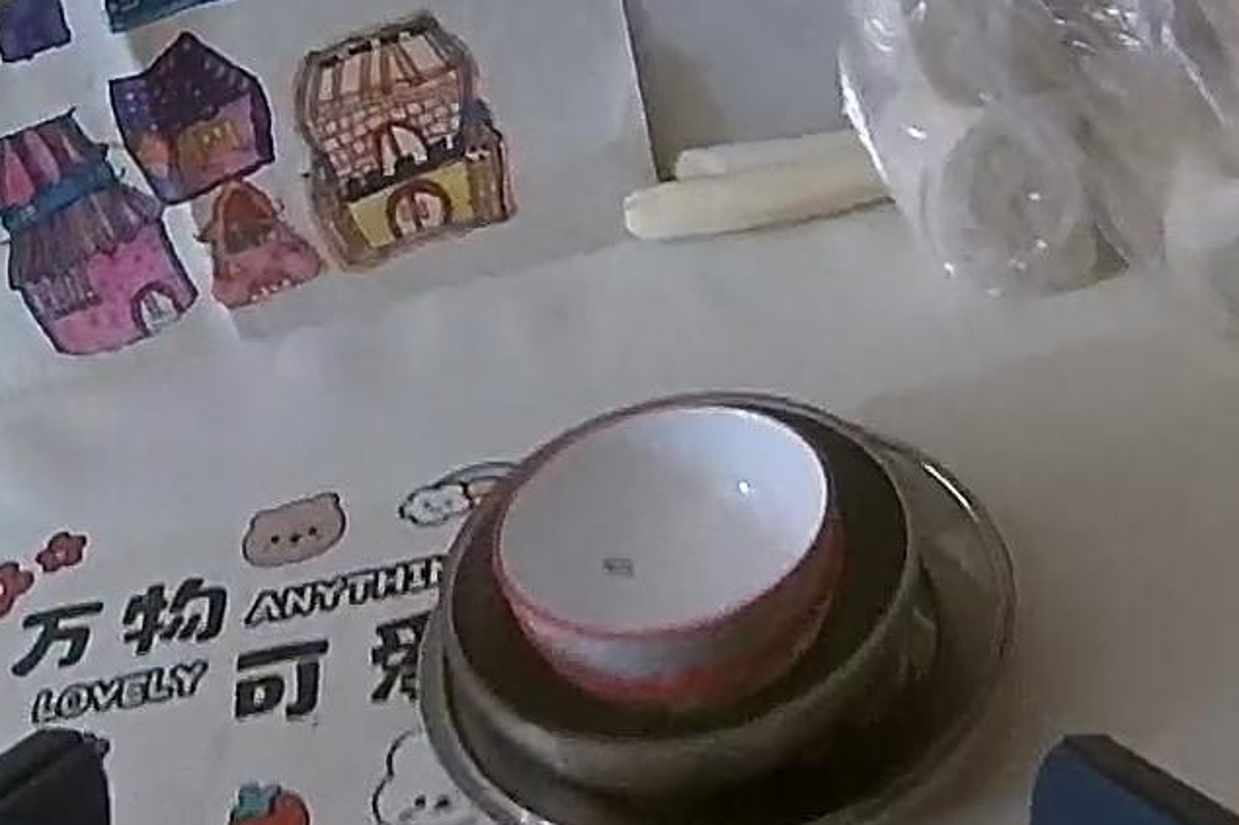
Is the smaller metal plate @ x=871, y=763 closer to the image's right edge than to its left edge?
yes
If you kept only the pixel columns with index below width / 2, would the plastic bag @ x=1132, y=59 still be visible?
no
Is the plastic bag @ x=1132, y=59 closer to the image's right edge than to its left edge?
yes
